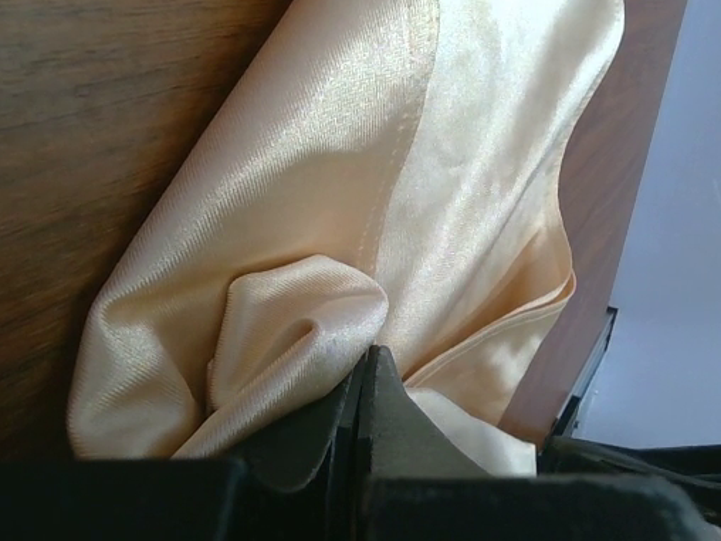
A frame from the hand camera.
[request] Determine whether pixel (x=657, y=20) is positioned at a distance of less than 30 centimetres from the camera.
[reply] nope
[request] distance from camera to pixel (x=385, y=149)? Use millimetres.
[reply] approximately 136 millimetres
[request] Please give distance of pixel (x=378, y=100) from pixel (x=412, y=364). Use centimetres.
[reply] approximately 10.4 centimetres
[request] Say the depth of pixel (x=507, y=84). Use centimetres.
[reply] approximately 18.1 centimetres
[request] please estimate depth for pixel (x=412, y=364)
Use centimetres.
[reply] approximately 19.8 centimetres
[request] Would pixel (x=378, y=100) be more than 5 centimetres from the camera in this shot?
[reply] yep
